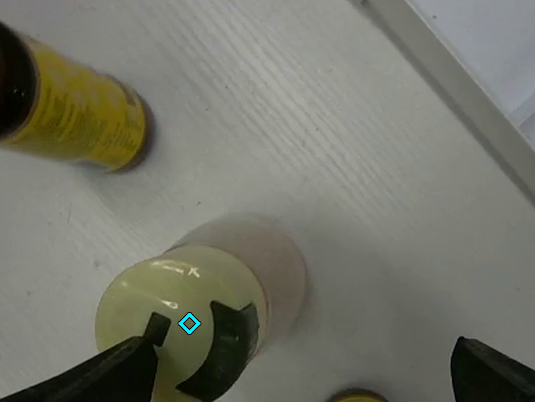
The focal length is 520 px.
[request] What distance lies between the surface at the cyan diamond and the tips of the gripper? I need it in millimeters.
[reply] 32
